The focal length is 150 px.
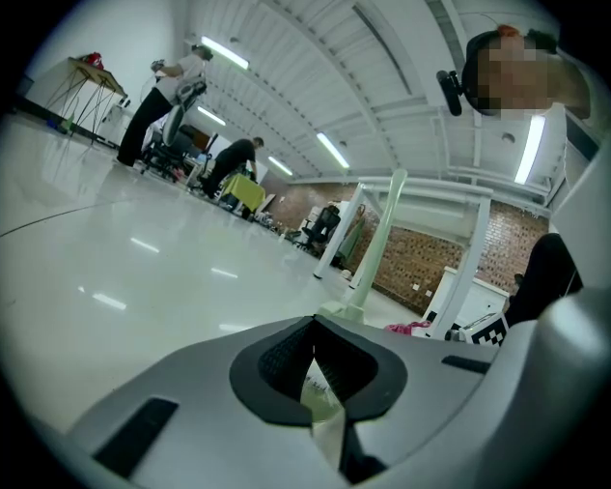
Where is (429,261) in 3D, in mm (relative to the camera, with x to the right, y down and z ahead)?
(2155, 298, 2089)

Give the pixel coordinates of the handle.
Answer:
[378,242]

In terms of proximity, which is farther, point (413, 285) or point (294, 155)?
point (294, 155)

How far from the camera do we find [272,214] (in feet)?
21.308

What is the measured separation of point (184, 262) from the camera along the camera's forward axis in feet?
1.015

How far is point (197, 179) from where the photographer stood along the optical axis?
3.348m

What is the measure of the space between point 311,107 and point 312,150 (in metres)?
1.670

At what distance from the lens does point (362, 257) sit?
117.97 inches

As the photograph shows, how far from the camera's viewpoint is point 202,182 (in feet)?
11.094

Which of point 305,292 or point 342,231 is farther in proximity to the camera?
point 342,231

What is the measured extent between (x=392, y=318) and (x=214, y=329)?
3.333 ft

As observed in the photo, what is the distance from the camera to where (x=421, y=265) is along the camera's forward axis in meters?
2.165

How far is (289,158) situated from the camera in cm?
540.5

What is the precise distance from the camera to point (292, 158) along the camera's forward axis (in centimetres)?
518.6

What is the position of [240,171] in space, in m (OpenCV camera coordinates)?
(-1.255, -1.409, 2.539)

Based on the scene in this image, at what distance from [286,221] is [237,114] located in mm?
4195

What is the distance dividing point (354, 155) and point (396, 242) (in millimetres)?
2573

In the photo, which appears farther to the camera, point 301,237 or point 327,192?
point 327,192
